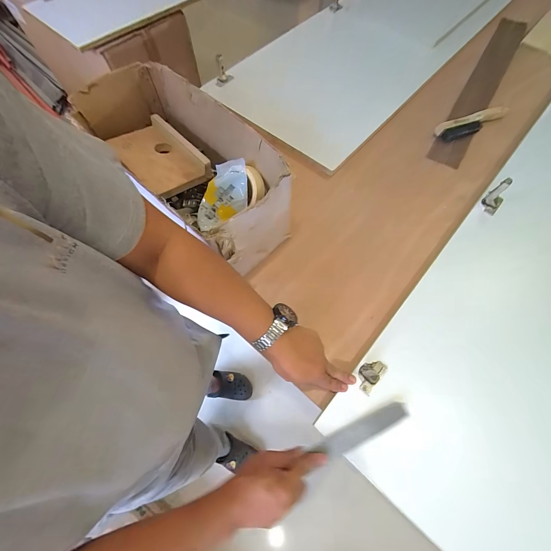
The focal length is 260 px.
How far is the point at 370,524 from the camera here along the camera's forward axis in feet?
3.29

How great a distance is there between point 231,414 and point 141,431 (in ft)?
3.15

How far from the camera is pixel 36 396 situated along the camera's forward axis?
0.600ft

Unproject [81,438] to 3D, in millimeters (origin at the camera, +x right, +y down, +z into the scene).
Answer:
(-157, 132, 212)

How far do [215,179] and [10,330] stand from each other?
43.5cm

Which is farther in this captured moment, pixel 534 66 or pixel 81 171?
pixel 534 66

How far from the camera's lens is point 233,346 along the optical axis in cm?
117.8

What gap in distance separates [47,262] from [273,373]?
109.4cm

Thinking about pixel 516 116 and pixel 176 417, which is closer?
pixel 176 417

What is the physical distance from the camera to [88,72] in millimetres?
1257

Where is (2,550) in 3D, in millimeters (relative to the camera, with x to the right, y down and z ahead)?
(-176, 178, 170)

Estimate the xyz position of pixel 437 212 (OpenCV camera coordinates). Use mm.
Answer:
(389, -153, 632)

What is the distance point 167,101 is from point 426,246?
0.68 metres

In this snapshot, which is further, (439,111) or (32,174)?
(439,111)

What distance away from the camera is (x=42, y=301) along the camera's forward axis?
0.18 meters

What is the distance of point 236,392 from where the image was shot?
1115 mm

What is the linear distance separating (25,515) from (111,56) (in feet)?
5.17

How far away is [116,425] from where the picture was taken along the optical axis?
0.786 feet

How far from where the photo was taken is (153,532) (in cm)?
30.2

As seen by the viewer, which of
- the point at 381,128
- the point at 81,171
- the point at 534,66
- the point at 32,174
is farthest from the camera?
the point at 534,66

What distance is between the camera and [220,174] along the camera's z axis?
20.80 inches

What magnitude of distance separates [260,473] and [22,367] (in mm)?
322

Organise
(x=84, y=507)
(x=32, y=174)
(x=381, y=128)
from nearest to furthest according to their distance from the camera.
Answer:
1. (x=32, y=174)
2. (x=84, y=507)
3. (x=381, y=128)
